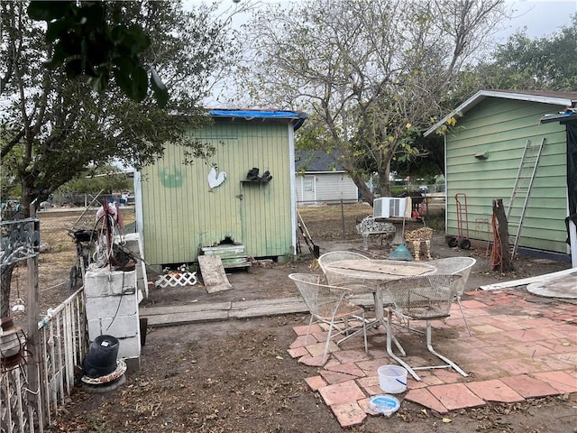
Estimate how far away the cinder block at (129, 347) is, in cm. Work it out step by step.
Opposite edges: (118, 347), (141, 347)
Actual size ≈ 19.4 cm
Size in pixels = 141 - 118 = 23 px
Focal length ≈ 400 px
Distance from the camera = focal length · actual size / size in pixels = 400 · 19.4 / 23 = 337.4 cm
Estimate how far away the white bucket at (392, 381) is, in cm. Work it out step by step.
Opposite edges: (378, 379), (407, 379)
Actual size ≈ 20.4 cm
Size in pixels = 407 - 378 = 29 px
Distance from the camera = focal length · actual size / size in pixels = 400 · 20.4 / 29 = 281.4 cm
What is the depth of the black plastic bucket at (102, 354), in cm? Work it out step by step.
Opposite edges: (101, 335), (100, 376)
Actual size ≈ 32.1 cm
Size in pixels = √((101 - 100)² + (376 - 335)²) = 41 px
Distance from the camera = focal length · actual size / size in pixels = 400 · 32.1 / 41 = 313.2 cm
